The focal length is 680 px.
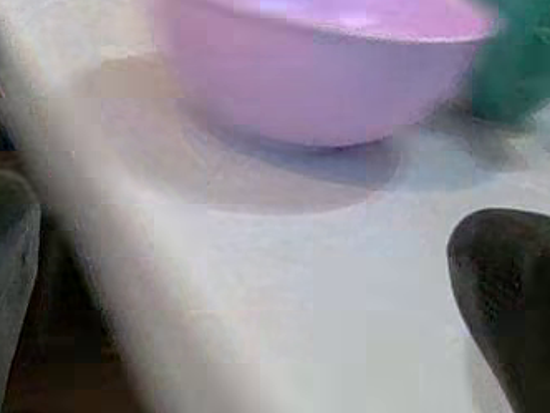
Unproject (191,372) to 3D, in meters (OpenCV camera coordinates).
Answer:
(-0.023, 0.045, 0.183)

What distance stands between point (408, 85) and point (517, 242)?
0.166 m

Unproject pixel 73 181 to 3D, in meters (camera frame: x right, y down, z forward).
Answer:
(-0.076, -0.010, 0.249)

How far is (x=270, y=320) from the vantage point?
0.194 m

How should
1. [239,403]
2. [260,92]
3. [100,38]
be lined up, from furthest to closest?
[100,38] > [260,92] > [239,403]

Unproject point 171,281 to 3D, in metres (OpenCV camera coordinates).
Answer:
(-0.031, 0.022, 0.199)

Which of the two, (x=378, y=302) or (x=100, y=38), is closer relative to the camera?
(x=378, y=302)

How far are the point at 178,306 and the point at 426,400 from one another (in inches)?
2.79

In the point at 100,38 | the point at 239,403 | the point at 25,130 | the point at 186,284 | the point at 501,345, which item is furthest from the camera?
the point at 100,38

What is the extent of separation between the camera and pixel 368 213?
25.6 cm

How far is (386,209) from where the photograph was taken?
0.260m

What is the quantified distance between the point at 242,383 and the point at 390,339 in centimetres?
4.9

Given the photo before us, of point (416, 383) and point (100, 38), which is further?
point (100, 38)

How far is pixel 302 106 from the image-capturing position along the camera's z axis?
24.4cm

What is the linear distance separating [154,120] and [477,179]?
0.141 m

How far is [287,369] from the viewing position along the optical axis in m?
0.179

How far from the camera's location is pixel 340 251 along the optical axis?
0.231 meters

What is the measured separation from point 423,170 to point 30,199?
22.5cm

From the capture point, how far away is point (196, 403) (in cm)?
18.0

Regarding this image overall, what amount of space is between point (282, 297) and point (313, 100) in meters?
0.076

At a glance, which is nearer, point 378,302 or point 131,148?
point 378,302

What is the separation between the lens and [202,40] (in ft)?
0.766

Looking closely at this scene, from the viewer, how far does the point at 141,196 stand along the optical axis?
232mm
